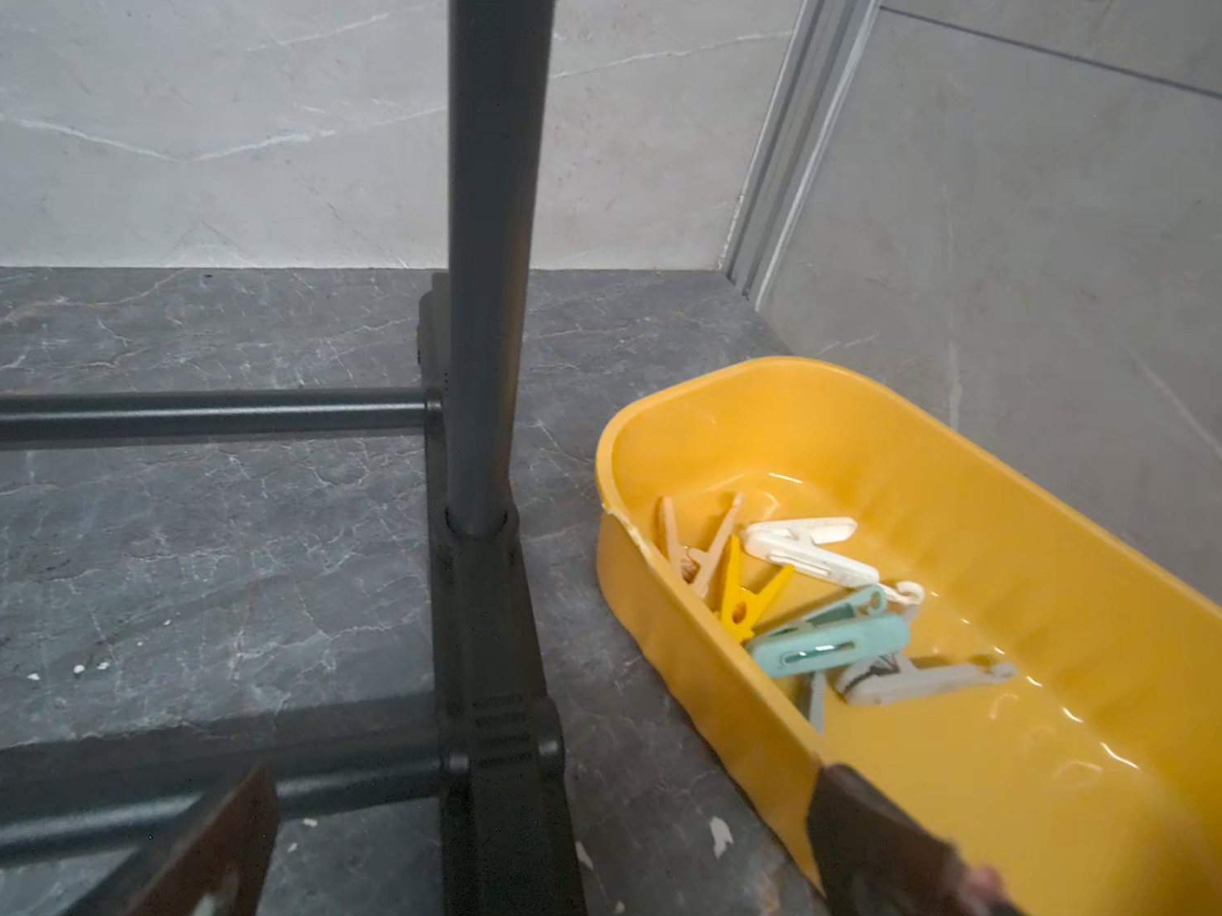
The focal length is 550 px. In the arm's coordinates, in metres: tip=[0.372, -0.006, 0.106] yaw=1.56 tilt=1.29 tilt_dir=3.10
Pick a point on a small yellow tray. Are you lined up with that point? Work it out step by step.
Small yellow tray: pixel (1155, 578)
Spot straight below the gripper: (526, 888)
Offset right in the image ≈ 0.221 m
Offset up in the image ≈ 0.088 m
Image right, in the arm's axes = (cos(yaw), sin(yaw)) = (cos(1.56), sin(1.56)) = (0.011, 1.000)
Image up, in the arm's axes = (-sin(yaw), cos(yaw)) = (-1.000, 0.011)
Move = offset right × image right + offset up × image up = 0.221 × (0.011, 1.000) + 0.088 × (-1.000, 0.011) = (-0.086, 0.222) m
New position = tip + move = (0.372, -0.006) + (-0.086, 0.222) = (0.286, 0.216) m
Length of the move = √((-0.086)² + 0.222²) = 0.238 m
Lined up (within 0.02 m)? 0.238 ≥ 0.02, so no
